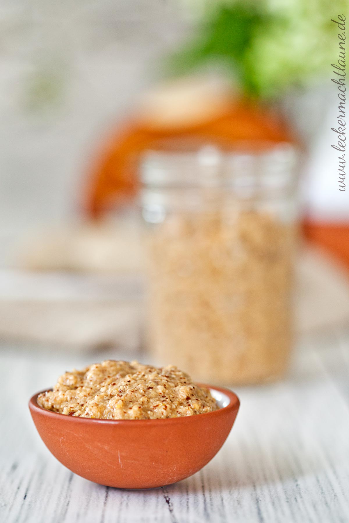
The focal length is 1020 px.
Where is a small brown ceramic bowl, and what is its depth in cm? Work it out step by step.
Location: (137, 443)
Edges: (47, 448), (225, 438)
Size in the image = sqrt((225 - 47)**2 + (448 - 438)**2) = 178 px
True size ~ 6.7 cm
Depth = focal length * true size / size in the image = 1020 * 6.7 / 178 = 38.4 cm
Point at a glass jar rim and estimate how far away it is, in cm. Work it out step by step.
Location: (221, 166)
Edges: (141, 169), (296, 161)
Size in the image = sqrt((296 - 141)**2 + (169 - 161)**2) = 155 px
True size ~ 8.5 cm
Depth = focal length * true size / size in the image = 1020 * 8.5 / 155 = 55.9 cm
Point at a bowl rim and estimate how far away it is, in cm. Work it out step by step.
Location: (179, 419)
Edges: (31, 411), (239, 405)
Size in the image = sqrt((239 - 31)**2 + (411 - 405)**2) = 208 px
True size ~ 8.1 cm
Depth = focal length * true size / size in the image = 1020 * 8.1 / 208 = 39.7 cm
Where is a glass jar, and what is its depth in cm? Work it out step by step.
Location: (221, 260)
Edges: (215, 147), (225, 382)
Size in the image = sqrt((225 - 215)**2 + (382 - 147)**2) = 235 px
True size ~ 12.4 cm
Depth = focal length * true size / size in the image = 1020 * 12.4 / 235 = 53.8 cm
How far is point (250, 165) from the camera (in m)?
0.55
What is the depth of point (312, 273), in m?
0.68
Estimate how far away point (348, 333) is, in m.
0.66
